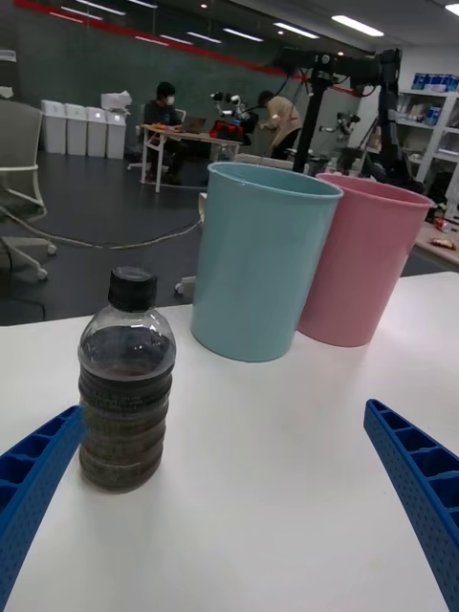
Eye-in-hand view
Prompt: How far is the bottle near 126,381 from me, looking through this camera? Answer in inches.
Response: 9.7 in

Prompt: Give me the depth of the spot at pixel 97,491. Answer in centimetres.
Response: 29.6 cm

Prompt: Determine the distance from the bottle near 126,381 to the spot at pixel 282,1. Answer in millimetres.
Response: 7878 mm

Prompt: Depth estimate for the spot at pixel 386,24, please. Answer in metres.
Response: 6.190 m

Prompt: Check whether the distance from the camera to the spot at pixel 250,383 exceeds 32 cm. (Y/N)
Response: Y

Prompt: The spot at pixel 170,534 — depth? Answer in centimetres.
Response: 27.5 cm

